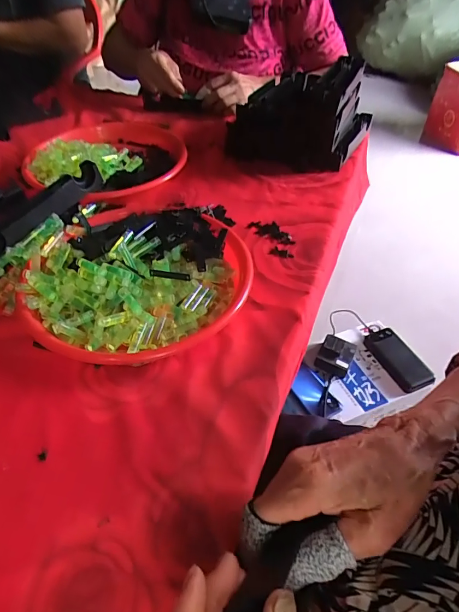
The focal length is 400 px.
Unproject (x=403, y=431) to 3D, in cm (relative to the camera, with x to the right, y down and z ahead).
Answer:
(11.6, 8.3, 26.5)

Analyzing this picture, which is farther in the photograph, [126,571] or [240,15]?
[240,15]

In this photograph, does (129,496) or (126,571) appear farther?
(129,496)

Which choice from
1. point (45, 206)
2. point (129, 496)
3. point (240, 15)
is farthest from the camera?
point (240, 15)

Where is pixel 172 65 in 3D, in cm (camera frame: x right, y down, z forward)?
(-10.8, -46.1, 76.5)

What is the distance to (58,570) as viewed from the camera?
276 millimetres

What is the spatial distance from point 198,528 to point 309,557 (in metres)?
0.106

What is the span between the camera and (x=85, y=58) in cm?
116.0

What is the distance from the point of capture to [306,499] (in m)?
0.233

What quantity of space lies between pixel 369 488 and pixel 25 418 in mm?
291

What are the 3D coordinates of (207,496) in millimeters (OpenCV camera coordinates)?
(-17, 148, 310)

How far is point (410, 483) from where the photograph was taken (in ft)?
0.772

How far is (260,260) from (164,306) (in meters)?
0.143

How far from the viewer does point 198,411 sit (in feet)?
1.174

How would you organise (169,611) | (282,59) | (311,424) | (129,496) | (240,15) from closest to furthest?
(169,611) < (129,496) < (311,424) < (240,15) < (282,59)

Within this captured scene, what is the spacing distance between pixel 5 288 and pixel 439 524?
477mm

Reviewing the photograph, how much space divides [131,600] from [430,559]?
195mm

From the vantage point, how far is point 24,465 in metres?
0.326

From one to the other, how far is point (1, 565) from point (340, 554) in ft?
0.761

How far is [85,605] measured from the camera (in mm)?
263

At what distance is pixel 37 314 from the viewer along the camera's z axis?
0.410 metres

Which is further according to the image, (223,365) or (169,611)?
(223,365)

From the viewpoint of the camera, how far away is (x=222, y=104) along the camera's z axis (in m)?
0.798
